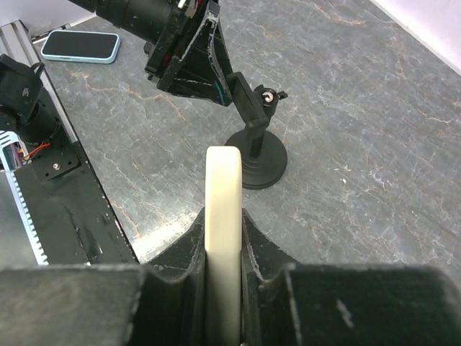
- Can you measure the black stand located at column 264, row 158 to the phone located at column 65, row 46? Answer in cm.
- about 47.9cm
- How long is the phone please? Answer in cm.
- about 15.8cm
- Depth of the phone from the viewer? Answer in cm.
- about 58.0cm
